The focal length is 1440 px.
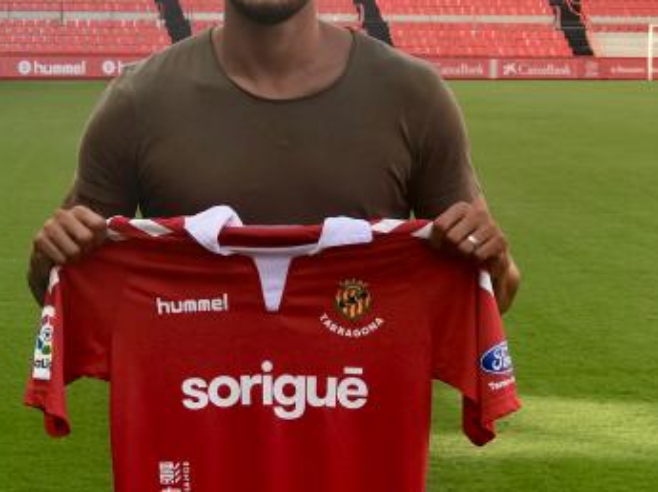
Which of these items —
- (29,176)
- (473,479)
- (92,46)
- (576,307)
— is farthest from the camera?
(92,46)

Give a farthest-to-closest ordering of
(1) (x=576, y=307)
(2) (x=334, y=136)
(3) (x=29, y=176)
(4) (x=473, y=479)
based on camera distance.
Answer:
1. (3) (x=29, y=176)
2. (1) (x=576, y=307)
3. (4) (x=473, y=479)
4. (2) (x=334, y=136)

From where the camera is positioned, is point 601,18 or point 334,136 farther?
point 601,18

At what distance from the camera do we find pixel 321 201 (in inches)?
112

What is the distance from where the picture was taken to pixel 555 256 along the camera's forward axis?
10.7 metres

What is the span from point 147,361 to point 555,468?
9.78 ft

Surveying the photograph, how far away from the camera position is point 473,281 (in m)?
2.88

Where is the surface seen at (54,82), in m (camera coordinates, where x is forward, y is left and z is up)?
(42.47, 8.17, 4.85)

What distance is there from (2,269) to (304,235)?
756cm

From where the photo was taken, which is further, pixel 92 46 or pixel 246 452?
pixel 92 46

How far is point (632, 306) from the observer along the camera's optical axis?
8.83 m

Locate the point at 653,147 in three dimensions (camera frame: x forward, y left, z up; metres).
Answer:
(20.01, -4.43, 1.35)

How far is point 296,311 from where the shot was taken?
9.43 ft

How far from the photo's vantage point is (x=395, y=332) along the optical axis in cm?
287

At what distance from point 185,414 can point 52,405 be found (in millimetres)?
264

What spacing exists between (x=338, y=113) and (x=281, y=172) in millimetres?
160

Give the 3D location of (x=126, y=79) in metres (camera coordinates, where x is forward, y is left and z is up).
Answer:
(2.91, 0.41, 0.34)

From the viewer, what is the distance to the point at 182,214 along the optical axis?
2.90 m

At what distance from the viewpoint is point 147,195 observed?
297cm

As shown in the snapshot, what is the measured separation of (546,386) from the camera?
679 centimetres

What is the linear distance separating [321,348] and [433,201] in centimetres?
38

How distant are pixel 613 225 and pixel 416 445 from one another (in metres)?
9.83
